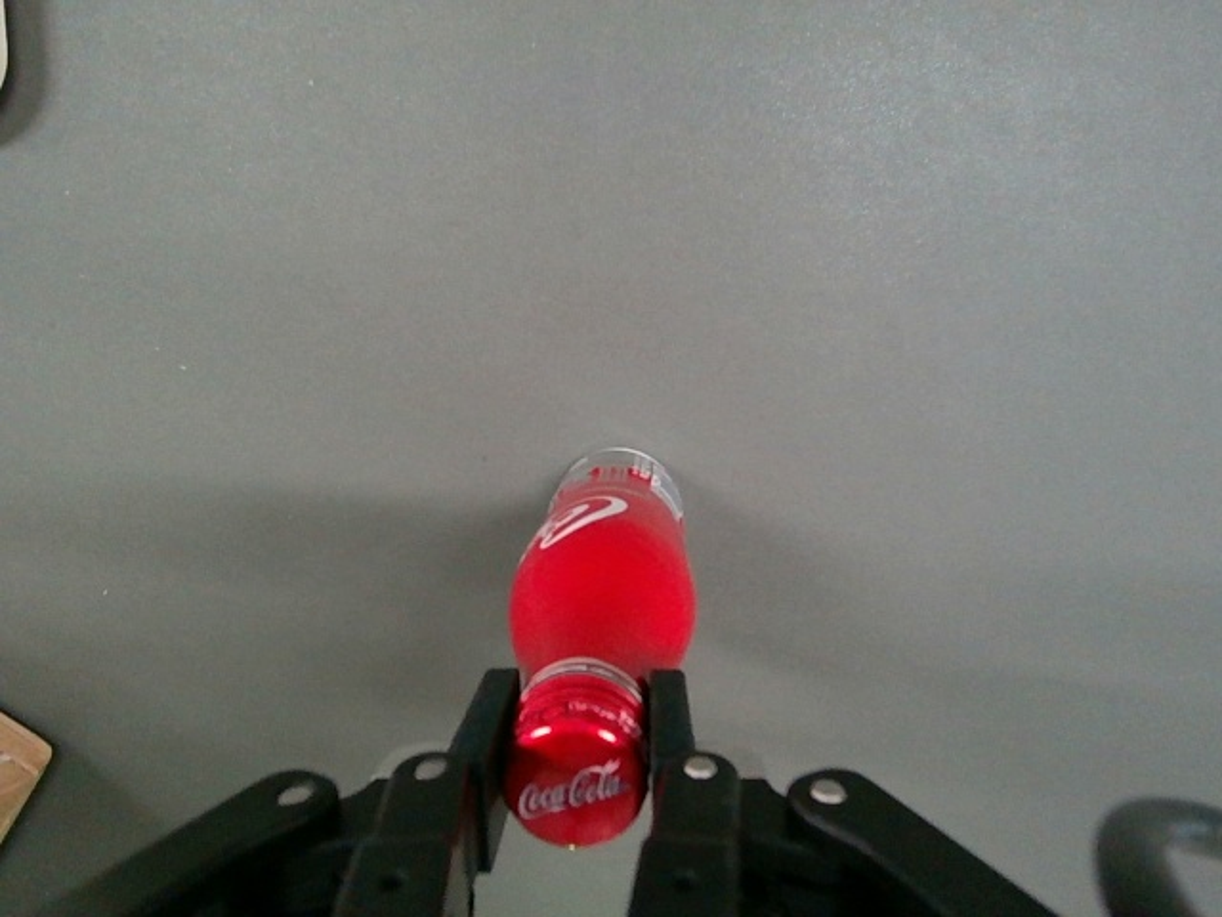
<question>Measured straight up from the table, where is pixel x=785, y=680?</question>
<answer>~0.0 centimeters.</answer>
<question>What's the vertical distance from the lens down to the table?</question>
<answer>~29.9 centimeters.</answer>
